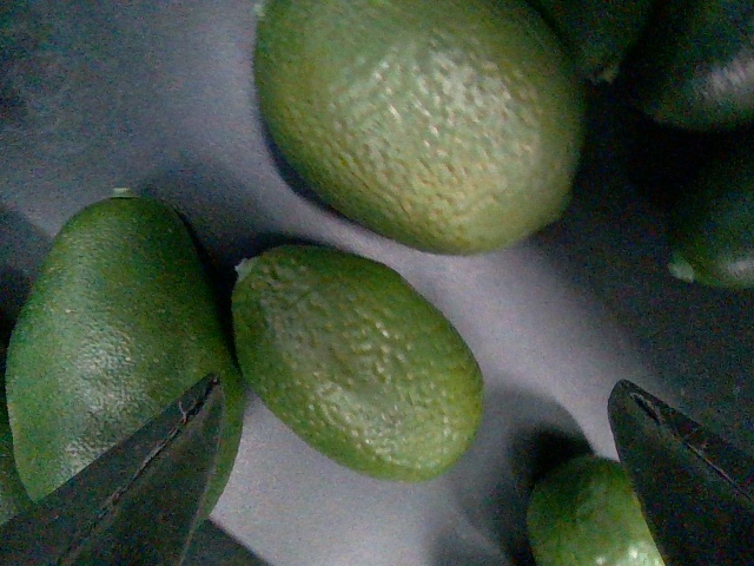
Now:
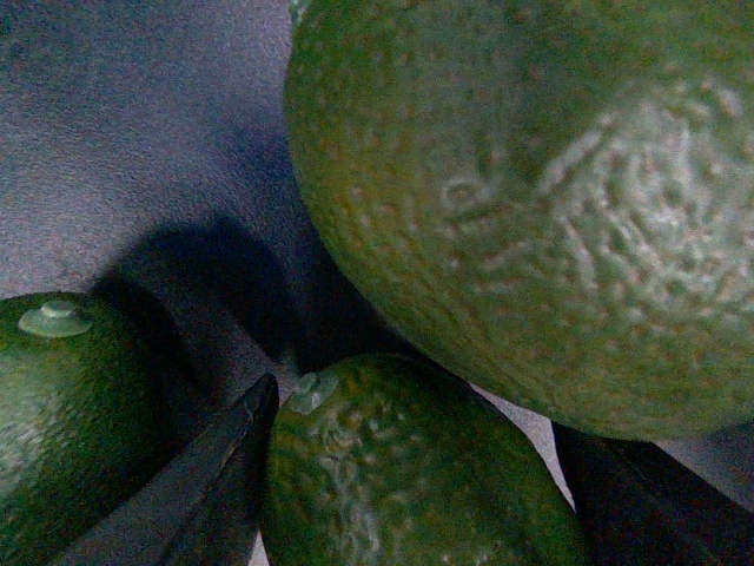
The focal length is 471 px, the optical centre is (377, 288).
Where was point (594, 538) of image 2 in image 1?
on the gripper
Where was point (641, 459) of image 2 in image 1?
on the gripper
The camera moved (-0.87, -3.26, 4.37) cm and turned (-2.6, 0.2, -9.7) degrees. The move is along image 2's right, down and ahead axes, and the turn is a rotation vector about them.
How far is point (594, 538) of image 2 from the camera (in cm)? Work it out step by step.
Match in image 1: it moves with the camera, so can't triangulate
Estimated depth ~ 8.2 cm
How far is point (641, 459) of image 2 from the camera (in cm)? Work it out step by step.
Match in image 1: it moves with the camera, so can't triangulate
Estimated depth ~ 7.2 cm
